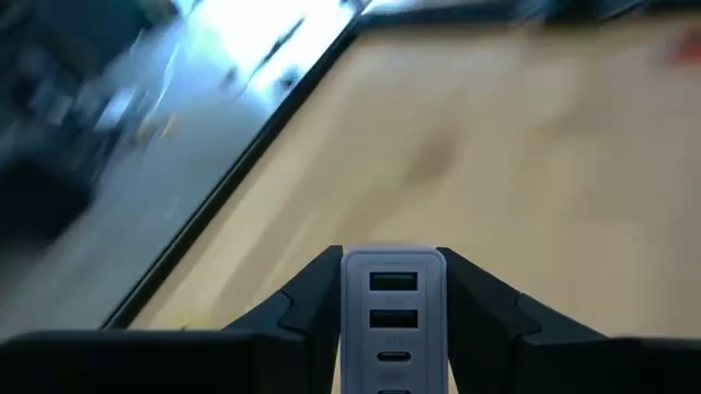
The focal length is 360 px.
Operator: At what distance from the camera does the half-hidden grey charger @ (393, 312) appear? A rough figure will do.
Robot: Estimated at 9 centimeters.
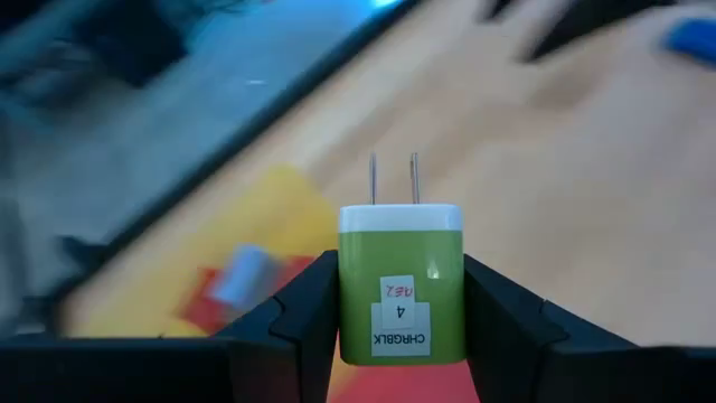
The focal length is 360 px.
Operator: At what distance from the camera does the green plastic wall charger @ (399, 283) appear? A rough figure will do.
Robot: Estimated at 9 centimeters.
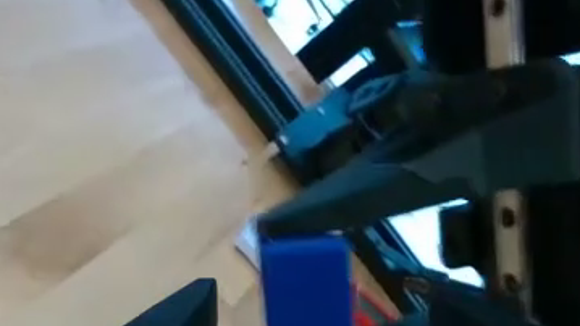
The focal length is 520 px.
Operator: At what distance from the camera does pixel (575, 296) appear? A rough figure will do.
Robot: Estimated at 15 centimeters.
